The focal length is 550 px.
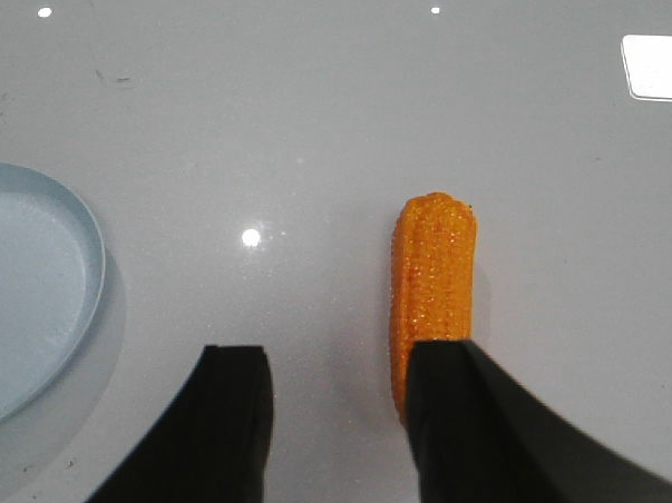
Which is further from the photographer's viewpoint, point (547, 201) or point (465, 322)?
point (547, 201)

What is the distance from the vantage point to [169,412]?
0.304 ft

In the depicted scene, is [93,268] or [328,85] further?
[328,85]

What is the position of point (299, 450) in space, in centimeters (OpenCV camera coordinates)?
(-1.9, 10.1, 28.4)

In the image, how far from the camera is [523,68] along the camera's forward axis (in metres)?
0.41

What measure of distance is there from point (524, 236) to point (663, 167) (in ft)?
0.36

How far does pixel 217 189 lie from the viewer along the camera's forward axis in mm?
364

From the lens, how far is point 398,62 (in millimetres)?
418

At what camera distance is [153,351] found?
310 millimetres

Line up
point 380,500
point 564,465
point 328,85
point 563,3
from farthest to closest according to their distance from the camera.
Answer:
point 563,3 → point 328,85 → point 380,500 → point 564,465

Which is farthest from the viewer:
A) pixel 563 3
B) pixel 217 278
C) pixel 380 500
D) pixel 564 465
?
pixel 563 3

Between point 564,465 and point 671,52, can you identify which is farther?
point 671,52

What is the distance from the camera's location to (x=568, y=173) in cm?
36.3

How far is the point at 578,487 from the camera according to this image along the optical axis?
7.3 cm

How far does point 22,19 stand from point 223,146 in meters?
0.23

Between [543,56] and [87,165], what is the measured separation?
13.45 inches

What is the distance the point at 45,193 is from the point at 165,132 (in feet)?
0.29

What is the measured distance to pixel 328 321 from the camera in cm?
31.7

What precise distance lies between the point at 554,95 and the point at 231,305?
27.2cm

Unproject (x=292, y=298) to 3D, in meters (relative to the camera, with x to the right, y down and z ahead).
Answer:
(-0.026, 0.028, 0.324)

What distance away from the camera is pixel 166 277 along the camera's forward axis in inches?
13.09

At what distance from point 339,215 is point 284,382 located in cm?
11.1

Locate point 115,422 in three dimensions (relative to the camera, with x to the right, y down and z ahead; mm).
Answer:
(-116, 90, 292)
